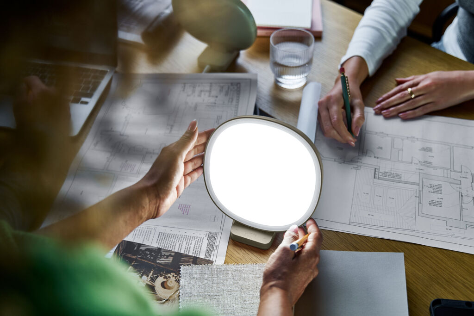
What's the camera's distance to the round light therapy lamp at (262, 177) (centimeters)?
68.7 cm

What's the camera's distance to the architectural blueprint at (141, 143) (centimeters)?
97.8 cm

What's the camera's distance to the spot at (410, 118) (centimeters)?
97.3 cm

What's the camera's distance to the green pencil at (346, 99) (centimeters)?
90.9 cm

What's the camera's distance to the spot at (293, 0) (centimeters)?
121.6 cm

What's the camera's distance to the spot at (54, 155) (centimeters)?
50.8 cm

